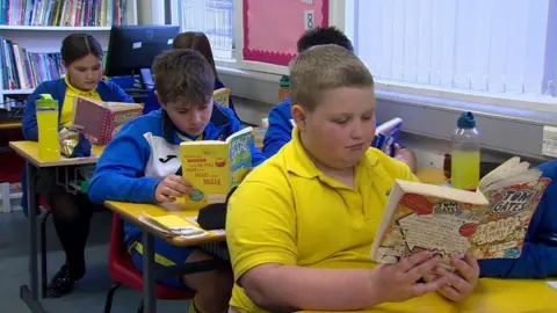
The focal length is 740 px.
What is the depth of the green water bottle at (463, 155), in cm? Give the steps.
Edge pixels: (465, 111), (465, 189)
Actual size ≈ 26.5 cm
Size in pixels = 189 − 111 = 78 px
Depth = focal length × actual size ÷ size in pixels = 740 × 26.5 ÷ 78 = 251.4 cm
